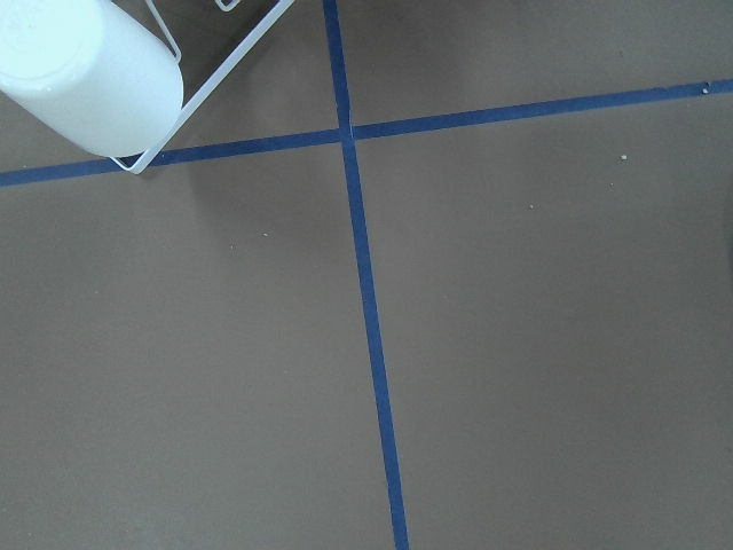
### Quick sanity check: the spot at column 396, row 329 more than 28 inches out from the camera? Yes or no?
No.

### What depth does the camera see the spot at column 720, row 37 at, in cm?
Roughly 38.9 centimeters.

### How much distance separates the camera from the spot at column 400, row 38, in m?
Roughly 0.385 meters.

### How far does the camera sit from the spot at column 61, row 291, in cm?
Roughly 38.3 centimeters.

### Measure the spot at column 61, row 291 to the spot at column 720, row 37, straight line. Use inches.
Roughly 20.3 inches.

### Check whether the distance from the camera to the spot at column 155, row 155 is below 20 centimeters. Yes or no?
No.

